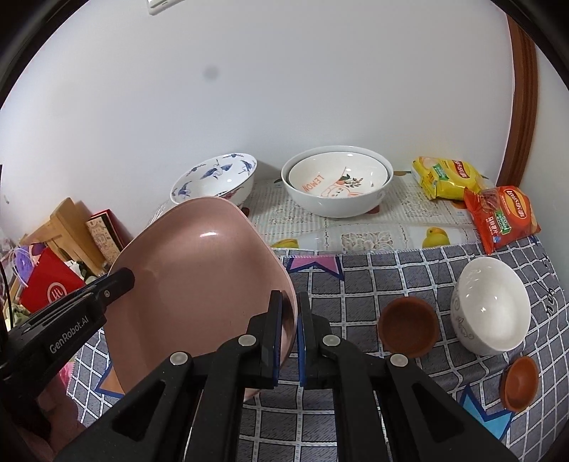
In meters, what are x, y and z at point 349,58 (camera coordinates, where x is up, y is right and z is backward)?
(0.346, 0.112, -0.293)

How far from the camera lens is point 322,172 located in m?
0.435

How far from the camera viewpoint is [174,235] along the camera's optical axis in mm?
161

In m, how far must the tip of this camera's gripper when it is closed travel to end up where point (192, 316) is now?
0.074

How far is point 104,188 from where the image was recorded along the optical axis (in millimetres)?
516

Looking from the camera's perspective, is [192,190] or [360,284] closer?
[360,284]

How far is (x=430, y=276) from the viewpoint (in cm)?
25.4

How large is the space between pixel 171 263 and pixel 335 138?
1.316ft

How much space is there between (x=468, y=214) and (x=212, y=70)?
58.1cm

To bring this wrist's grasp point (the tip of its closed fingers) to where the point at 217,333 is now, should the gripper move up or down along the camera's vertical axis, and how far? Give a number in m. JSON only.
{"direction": "down", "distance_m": 0.025}

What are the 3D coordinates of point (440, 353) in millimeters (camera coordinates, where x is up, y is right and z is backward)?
(-128, 175, -184)

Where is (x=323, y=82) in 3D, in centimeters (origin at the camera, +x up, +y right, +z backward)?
(30.8, 6.6, -33.7)

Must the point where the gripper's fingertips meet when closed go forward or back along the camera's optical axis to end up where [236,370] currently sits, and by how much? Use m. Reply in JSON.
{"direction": "back", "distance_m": 0.070}

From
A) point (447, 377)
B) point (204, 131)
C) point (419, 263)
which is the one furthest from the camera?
point (204, 131)

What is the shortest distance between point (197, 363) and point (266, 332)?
0.097 feet

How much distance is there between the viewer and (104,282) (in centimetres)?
11.3

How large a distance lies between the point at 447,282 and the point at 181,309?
12.47 inches

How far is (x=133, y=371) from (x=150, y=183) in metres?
0.555

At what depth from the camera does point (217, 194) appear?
1.508 feet

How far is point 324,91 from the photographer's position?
0.350m

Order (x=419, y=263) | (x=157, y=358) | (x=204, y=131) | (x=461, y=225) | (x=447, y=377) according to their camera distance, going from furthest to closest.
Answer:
(x=204, y=131), (x=461, y=225), (x=419, y=263), (x=447, y=377), (x=157, y=358)

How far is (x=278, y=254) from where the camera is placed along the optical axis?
0.321 m

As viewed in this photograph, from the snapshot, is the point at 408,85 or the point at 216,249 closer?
the point at 216,249

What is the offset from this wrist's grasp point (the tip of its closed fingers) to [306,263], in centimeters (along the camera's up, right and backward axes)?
(0.6, 2.2, -17.7)

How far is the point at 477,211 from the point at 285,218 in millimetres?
347

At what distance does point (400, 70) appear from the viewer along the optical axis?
29.1 cm

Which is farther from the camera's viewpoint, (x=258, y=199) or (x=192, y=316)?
(x=258, y=199)
